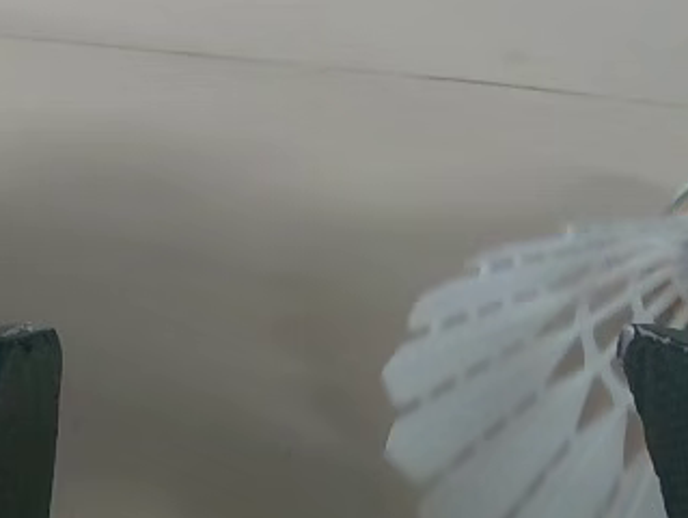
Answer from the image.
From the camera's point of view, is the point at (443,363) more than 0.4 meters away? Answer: No
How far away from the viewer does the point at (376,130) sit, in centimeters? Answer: 20 centimeters
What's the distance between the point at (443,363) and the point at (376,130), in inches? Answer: 3 inches
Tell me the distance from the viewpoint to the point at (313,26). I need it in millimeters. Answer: 237 millimeters
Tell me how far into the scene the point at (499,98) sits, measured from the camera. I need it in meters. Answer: 0.21 meters
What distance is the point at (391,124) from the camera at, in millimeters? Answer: 204 millimeters
